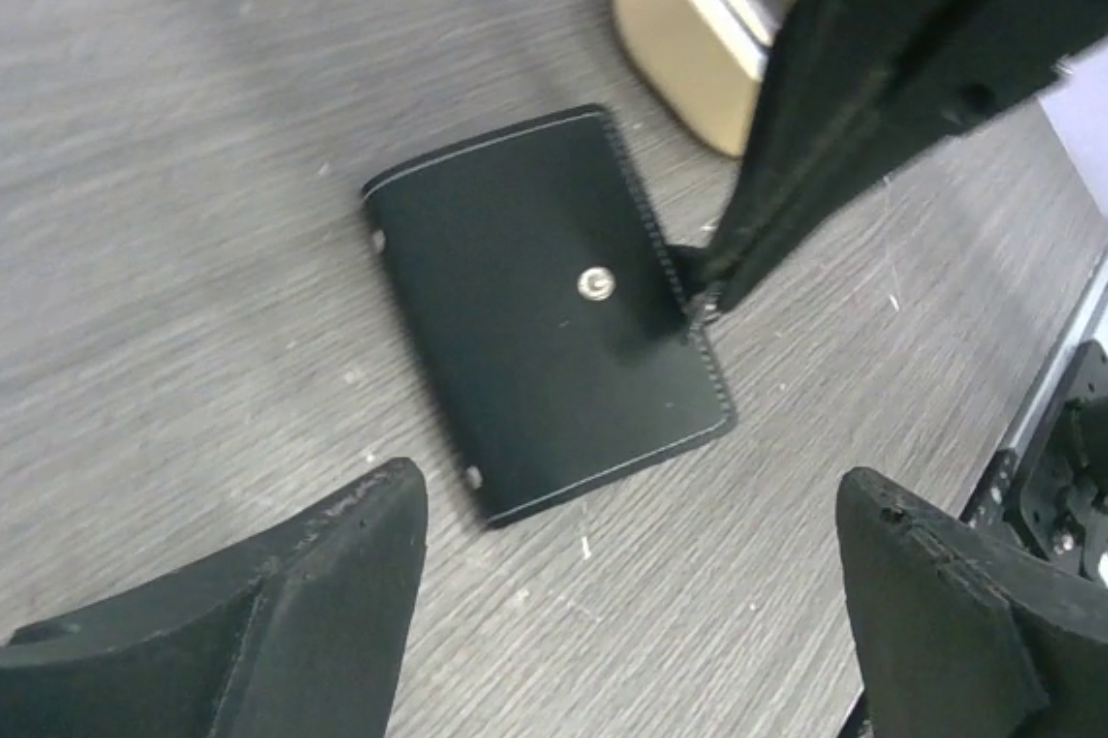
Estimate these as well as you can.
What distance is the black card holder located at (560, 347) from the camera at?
About 23.2 centimeters.
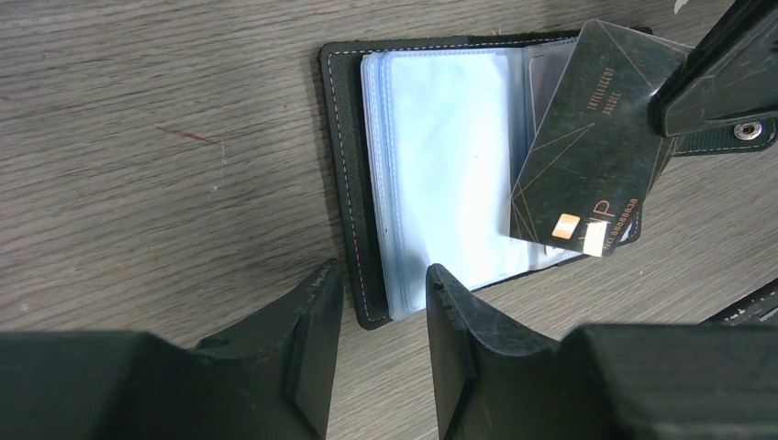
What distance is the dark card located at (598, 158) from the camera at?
About 15.1 centimeters.
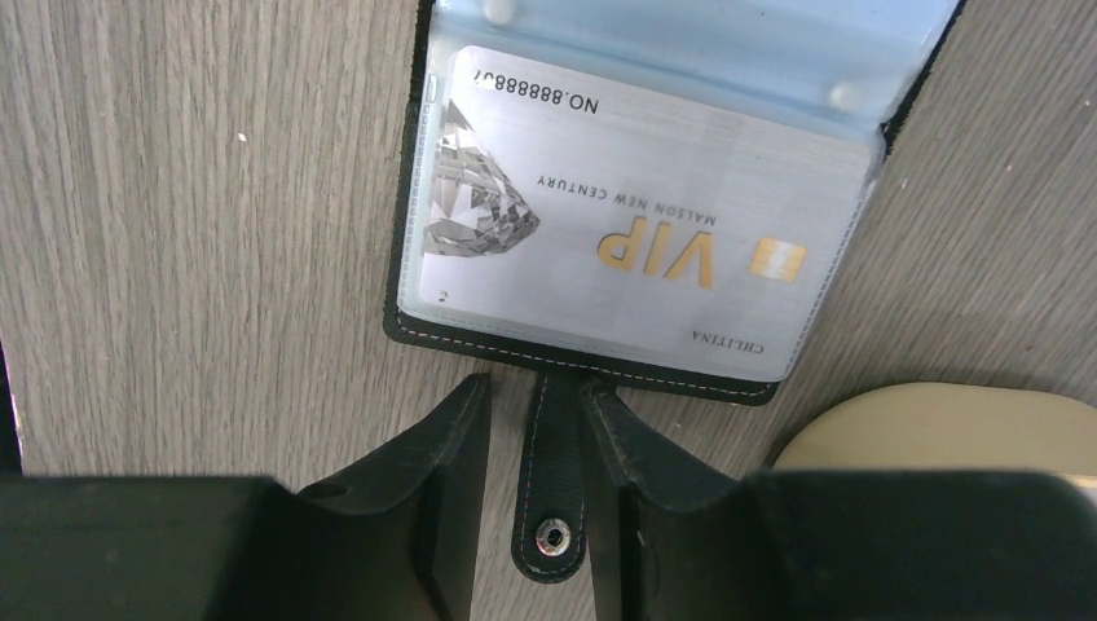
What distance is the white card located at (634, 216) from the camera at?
About 11.6 centimeters.
